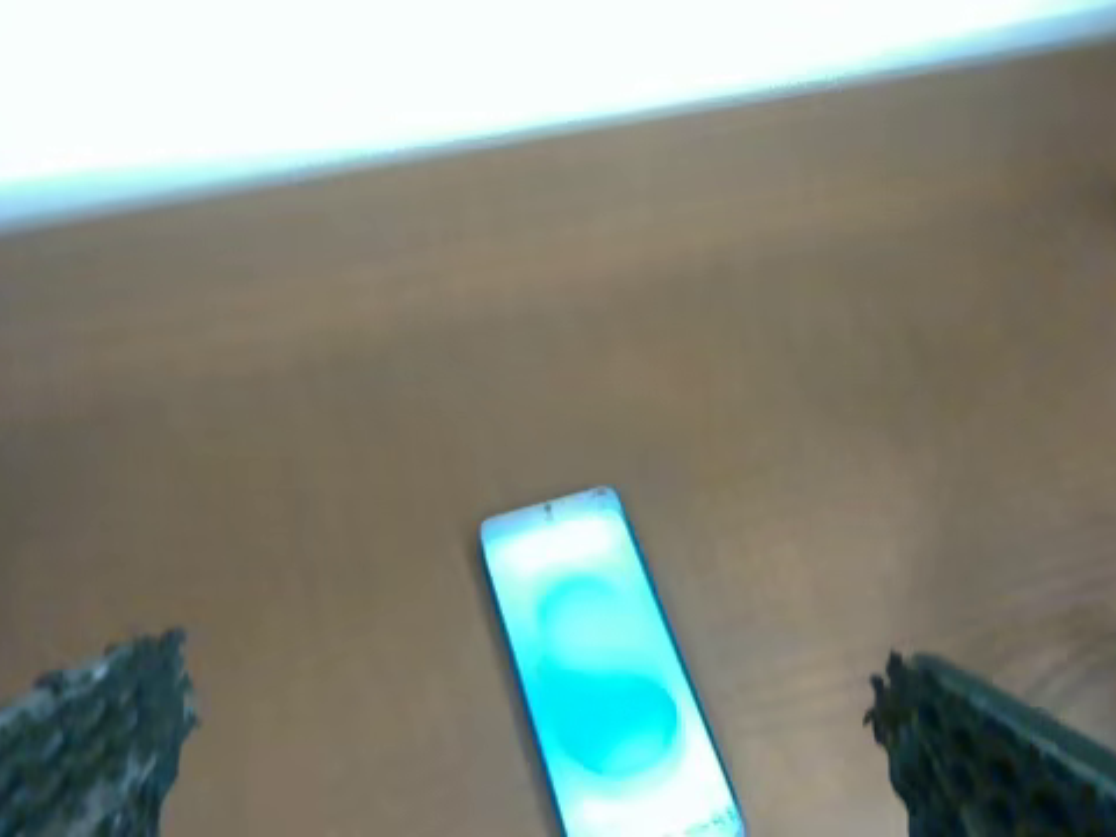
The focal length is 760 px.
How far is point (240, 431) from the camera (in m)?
0.401
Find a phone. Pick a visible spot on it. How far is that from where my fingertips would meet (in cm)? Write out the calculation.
Where the fingertips would meet: at (540, 687), depth ≈ 9.5 cm
Phone: at (635, 775), depth ≈ 32.8 cm
Ahead = object depth - fingertip depth = 32.8 - 9.5 = 23.3 cm
Right of the fingertips ≈ 3.9 cm
Down from the fingertips ≈ 12.1 cm
Straight-line distance = √(ahead² + right² + down²) = √(23.3² + 3.9² + 12.1²) = 26.5 cm
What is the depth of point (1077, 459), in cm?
42.7
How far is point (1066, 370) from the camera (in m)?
0.458
